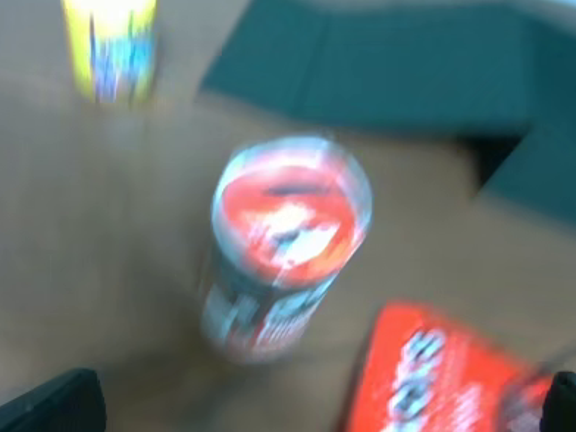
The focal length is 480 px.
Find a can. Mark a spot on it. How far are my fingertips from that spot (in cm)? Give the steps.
Where the fingertips would meet: pixel (314, 395), depth ≈ 9.5 cm
Can: pixel (291, 203), depth ≈ 21.9 cm
Ahead = object depth - fingertip depth = 21.9 - 9.5 = 12.4 cm
Right of the fingertips ≈ -1.2 cm
Down from the fingertips ≈ -4.4 cm
Straight-line distance = √(ahead² + right² + down²) = √(12.4² + (-1.2)² + (-4.4)²) = 13.2 cm
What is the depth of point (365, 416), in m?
0.261
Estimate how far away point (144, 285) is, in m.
0.275
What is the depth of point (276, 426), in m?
0.253
